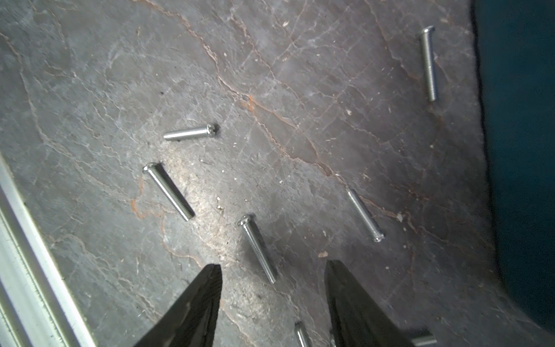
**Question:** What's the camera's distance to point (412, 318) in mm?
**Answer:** 126

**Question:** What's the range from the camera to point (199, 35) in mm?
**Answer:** 135

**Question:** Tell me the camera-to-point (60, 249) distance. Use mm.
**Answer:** 134

